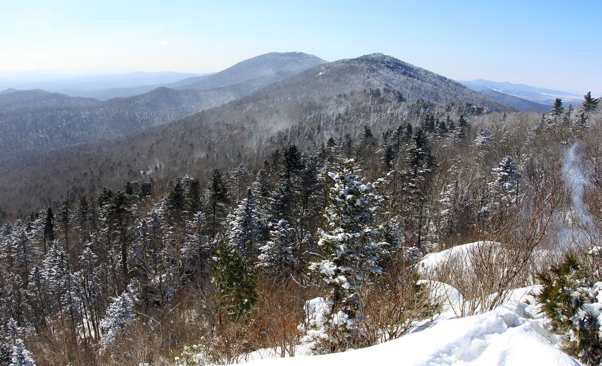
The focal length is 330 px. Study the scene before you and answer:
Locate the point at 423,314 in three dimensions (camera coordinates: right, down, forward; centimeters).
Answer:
(271, 290, 713)

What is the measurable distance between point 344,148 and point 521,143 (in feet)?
79.5

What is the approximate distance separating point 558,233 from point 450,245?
9.88 meters

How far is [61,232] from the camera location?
43.8 meters

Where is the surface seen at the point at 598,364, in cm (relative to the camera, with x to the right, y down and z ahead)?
(380, 232, 410)

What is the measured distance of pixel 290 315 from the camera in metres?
8.73

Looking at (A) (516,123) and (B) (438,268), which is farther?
(A) (516,123)

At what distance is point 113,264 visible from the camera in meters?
32.0

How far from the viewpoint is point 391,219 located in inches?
634

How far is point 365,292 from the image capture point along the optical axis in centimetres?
925

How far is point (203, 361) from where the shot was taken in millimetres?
8909

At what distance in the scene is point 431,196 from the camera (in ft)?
114

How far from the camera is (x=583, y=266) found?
504 centimetres

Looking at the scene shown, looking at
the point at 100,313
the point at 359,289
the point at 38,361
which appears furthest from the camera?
the point at 100,313

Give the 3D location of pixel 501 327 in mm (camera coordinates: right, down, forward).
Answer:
(2867, 2067, 4614)

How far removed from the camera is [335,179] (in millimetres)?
12824

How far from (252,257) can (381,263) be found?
1172 centimetres

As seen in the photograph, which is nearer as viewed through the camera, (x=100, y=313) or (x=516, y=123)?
(x=100, y=313)

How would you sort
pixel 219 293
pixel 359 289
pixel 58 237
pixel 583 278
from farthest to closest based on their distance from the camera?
1. pixel 58 237
2. pixel 219 293
3. pixel 359 289
4. pixel 583 278

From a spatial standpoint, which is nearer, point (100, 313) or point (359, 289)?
point (359, 289)

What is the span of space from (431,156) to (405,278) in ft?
94.5

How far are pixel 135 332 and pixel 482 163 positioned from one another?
37.4 meters

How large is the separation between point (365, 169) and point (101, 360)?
36159mm
